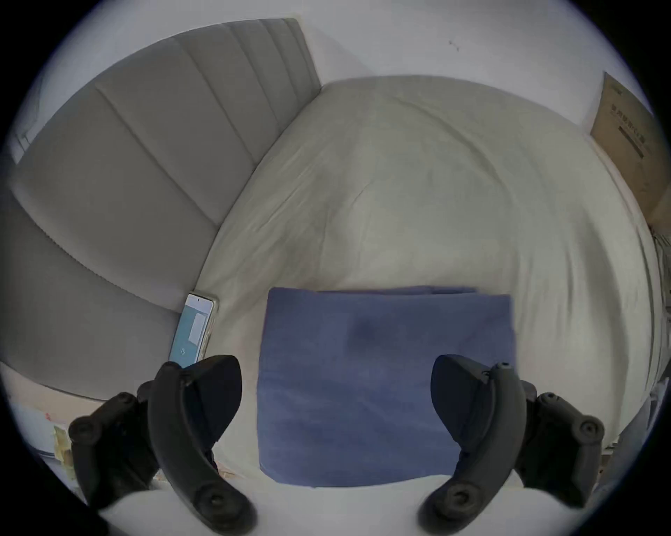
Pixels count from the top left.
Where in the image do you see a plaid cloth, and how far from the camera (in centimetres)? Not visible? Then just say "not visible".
not visible

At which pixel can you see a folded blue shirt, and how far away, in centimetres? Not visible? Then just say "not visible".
(380, 380), 16.0 cm

